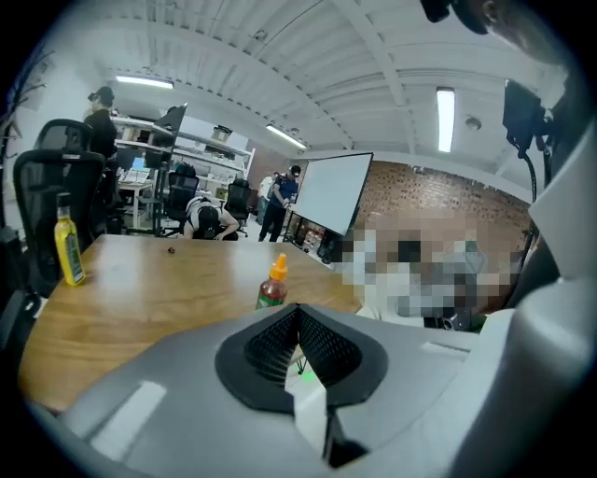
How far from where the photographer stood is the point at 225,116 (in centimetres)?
259.2

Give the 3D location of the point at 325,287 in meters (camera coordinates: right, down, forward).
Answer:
(0.103, 0.193, 0.518)

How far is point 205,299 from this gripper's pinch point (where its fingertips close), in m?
0.31

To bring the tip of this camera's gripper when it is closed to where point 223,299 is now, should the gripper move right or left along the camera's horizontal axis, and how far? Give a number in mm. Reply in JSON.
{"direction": "left", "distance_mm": 197}

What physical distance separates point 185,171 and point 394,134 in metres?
3.81

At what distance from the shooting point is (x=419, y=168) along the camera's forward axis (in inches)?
82.75

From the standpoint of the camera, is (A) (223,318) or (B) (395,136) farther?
(B) (395,136)

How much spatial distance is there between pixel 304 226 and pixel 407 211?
2.44 metres

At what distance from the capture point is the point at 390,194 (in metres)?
2.53

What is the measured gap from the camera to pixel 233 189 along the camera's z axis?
265.3cm

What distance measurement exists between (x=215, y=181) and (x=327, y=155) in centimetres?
303.8

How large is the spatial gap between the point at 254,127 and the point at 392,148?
3546 mm

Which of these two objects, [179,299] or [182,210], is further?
[182,210]

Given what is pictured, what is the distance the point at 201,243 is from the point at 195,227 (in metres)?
0.84

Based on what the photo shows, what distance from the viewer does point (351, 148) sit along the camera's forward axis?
314.2cm

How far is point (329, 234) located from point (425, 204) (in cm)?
199.6

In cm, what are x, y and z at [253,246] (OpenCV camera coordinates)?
(-22.9, 4.6, 69.6)

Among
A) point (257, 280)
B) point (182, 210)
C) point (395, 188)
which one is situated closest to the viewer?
point (257, 280)

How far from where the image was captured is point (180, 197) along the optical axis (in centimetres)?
178.2

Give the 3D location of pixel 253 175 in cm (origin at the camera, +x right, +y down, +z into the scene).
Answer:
(-209.8, -289.0, 608.2)

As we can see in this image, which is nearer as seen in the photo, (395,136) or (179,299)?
(179,299)

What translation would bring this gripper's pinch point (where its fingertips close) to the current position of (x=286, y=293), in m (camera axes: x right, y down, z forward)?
(-0.029, 0.053, 0.142)

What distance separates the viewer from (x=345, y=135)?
9.309 feet

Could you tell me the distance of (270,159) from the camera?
536.2cm

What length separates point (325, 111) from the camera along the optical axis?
2194 millimetres

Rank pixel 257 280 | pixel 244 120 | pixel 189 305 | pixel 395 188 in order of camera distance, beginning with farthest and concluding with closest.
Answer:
pixel 244 120
pixel 395 188
pixel 257 280
pixel 189 305

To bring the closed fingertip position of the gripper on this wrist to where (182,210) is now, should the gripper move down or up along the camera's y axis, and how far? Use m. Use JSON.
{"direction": "up", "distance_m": 0.469}
